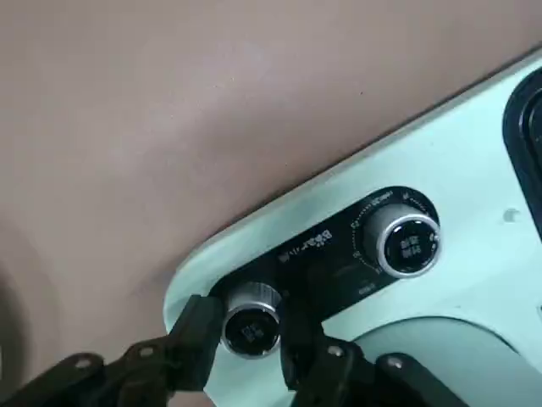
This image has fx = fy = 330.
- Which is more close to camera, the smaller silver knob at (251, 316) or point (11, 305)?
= smaller silver knob at (251, 316)
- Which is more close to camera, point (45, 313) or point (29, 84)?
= point (29, 84)
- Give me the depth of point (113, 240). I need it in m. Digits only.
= 0.217
